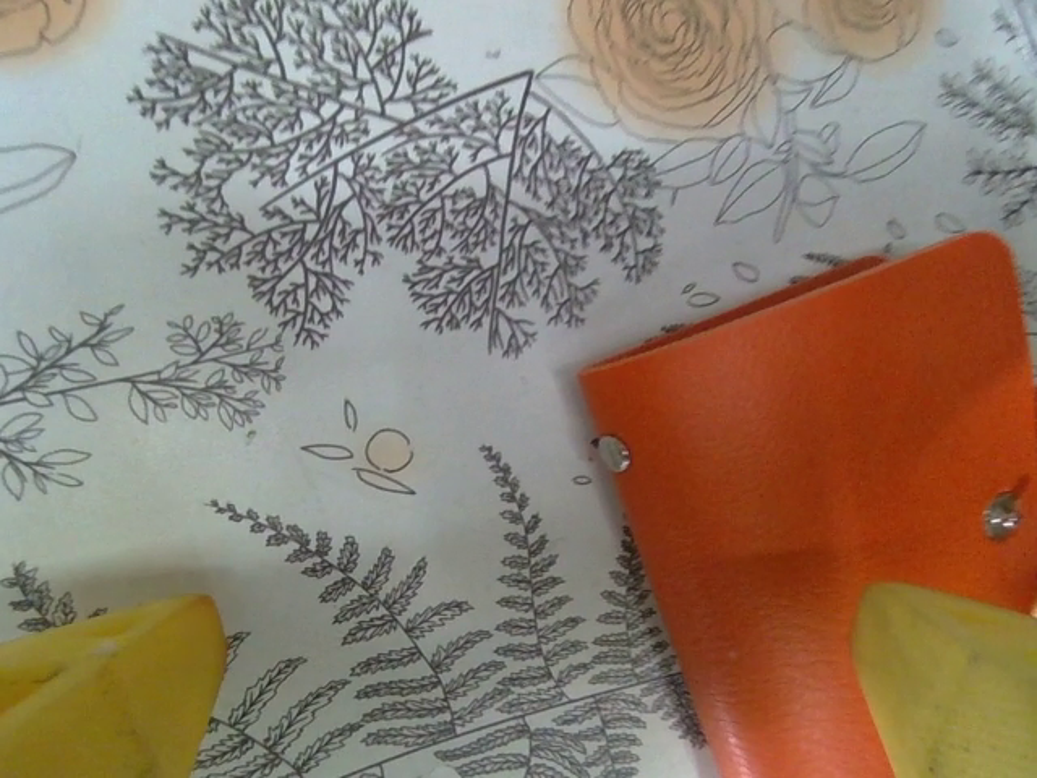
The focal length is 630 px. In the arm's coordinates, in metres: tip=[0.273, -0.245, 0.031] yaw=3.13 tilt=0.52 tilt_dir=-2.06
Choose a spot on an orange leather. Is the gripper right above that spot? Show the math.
Orange leather: pixel (822, 436)
Where the gripper would land: (511, 589)
Gap right in the picture ~ 0.046 m
Gap up in the picture ~ 0.027 m
Picture right, in the arm's axes = (cos(yaw), sin(yaw)) = (cos(3.13), sin(3.13)) = (-1.000, 0.012)
Picture up, in the arm's axes = (-sin(yaw), cos(yaw)) = (-0.012, -1.000)
Move = gap right * picture right + gap up * picture up = 0.046 * (-1.000, 0.012) + 0.027 * (-0.012, -1.000) = (-0.046, -0.026) m
Target = tip + move = (0.273, -0.245) + (-0.046, -0.026) = (0.227, -0.271) m
Distance to move = sqrt((-0.046)**2 + (-0.026)**2) = 0.053 m
Lined up (within 0.02 m)? 0.053 >= 0.02, so no
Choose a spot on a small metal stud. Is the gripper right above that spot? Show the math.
Small metal stud: pixel (613, 453)
Where the gripper would land: (511, 589)
Gap right in the picture ~ 0.015 m
Gap up in the picture ~ 0.024 m
Picture right, in the arm's axes = (cos(yaw), sin(yaw)) = (cos(3.13), sin(3.13)) = (-1.000, 0.012)
Picture up, in the arm's axes = (-sin(yaw), cos(yaw)) = (-0.012, -1.000)
Move = gap right * picture right + gap up * picture up = 0.015 * (-1.000, 0.012) + 0.024 * (-0.012, -1.000) = (-0.015, -0.024) m
Target = tip + move = (0.273, -0.245) + (-0.015, -0.024) = (0.258, -0.269) m
Distance to move = sqrt((-0.015)**2 + (-0.024)**2) = 0.028 m
Lined up (within 0.02 m)? 0.028 >= 0.02, so no
